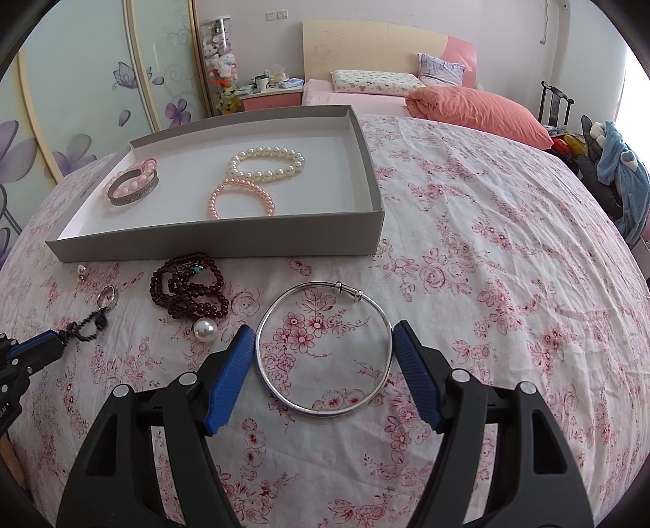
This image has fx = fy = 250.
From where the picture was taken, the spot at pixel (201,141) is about 27.1 cm away.
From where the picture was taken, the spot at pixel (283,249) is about 14.6 cm away.
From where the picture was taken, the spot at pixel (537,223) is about 17.6 cm away.
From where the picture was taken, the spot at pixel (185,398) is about 6.1 cm away.
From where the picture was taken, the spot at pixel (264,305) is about 13.4 cm away.
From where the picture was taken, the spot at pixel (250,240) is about 13.8 cm away.
